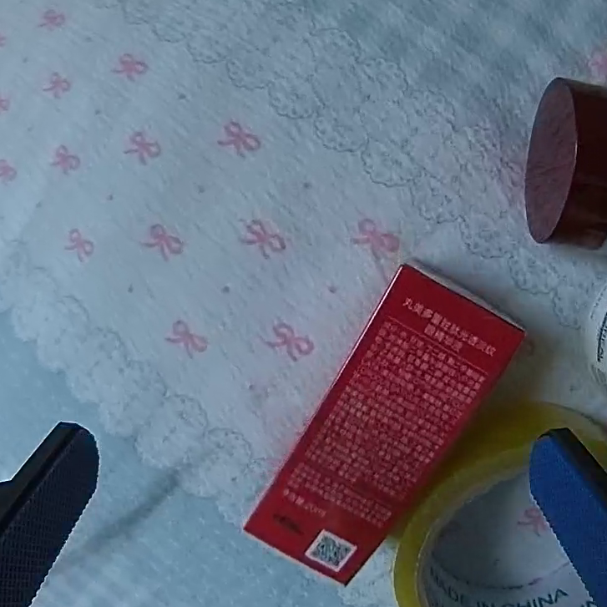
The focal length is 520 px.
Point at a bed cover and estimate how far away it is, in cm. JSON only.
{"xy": [179, 57], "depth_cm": 17.6}
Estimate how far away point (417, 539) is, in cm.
14.0
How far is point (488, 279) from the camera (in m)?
0.162
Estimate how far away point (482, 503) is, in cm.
16.5
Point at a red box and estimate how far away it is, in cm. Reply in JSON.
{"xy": [429, 355], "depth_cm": 13.5}
